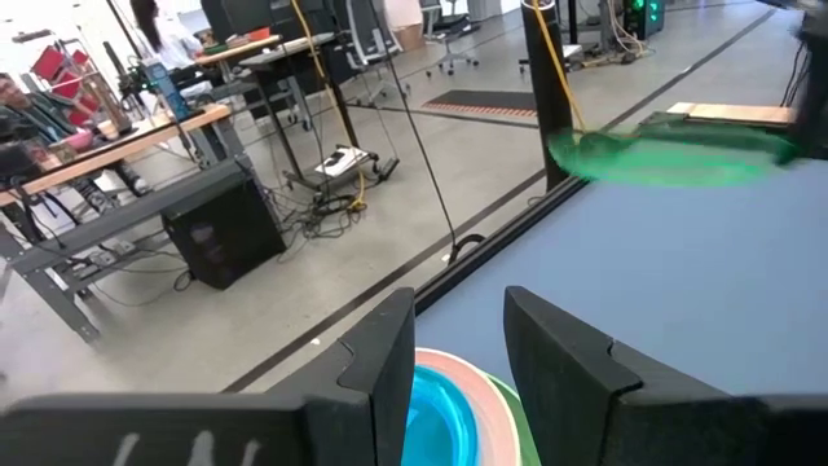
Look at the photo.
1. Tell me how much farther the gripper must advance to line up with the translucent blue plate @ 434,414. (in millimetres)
160 mm.
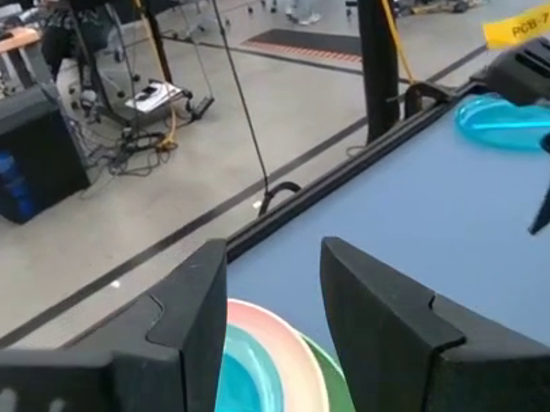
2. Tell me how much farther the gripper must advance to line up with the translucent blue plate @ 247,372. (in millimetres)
156 mm.
